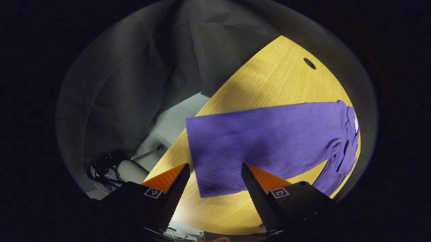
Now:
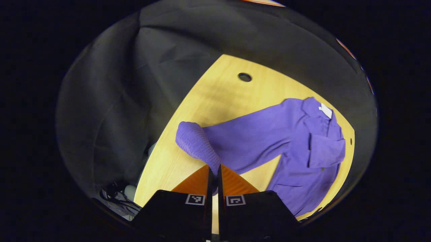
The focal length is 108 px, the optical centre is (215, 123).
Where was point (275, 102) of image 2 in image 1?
[333, 99]
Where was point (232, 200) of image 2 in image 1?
on the gripper
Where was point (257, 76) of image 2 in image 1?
[319, 68]
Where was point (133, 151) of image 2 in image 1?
[141, 118]
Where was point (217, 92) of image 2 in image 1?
[295, 64]
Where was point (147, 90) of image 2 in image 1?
[178, 48]
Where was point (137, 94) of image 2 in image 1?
[164, 51]
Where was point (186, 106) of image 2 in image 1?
[266, 64]
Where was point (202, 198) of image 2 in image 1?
on the gripper
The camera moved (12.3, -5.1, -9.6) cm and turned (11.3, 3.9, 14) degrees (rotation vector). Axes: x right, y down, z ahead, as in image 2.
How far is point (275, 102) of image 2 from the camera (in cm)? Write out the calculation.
Same point in image 1: (333, 99)
Lens distortion: too large to triangulate
Depth ≈ 29.2 cm
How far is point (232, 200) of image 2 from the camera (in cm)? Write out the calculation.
Same point in image 1: it moves with the camera, so can't triangulate
Depth ≈ 6.1 cm
